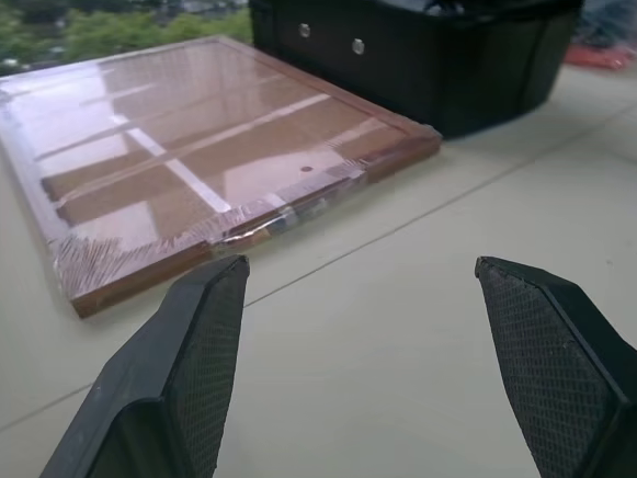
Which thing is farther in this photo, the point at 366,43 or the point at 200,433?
the point at 366,43

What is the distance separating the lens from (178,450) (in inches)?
2.43

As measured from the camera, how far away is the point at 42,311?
0.242 metres

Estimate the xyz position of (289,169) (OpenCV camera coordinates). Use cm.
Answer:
(-2.2, -5.3, 33.1)

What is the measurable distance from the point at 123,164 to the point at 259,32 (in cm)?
27.8

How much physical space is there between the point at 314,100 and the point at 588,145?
25.6cm

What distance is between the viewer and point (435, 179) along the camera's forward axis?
0.340 metres

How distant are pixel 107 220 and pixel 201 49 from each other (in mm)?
364

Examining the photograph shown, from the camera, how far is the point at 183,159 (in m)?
0.344

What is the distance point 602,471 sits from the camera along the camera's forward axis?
60 mm

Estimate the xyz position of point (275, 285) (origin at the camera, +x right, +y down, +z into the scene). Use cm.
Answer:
(-2.5, 2.7, 25.4)

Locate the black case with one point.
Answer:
(412, 38)

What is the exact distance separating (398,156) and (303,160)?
0.075 metres

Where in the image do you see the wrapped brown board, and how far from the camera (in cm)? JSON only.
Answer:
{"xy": [193, 159], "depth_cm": 34.4}

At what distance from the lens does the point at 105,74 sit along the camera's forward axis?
502mm

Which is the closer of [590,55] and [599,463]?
[599,463]

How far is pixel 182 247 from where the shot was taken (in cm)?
26.3

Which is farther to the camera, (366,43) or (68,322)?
(366,43)

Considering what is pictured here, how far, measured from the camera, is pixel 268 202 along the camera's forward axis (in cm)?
29.8
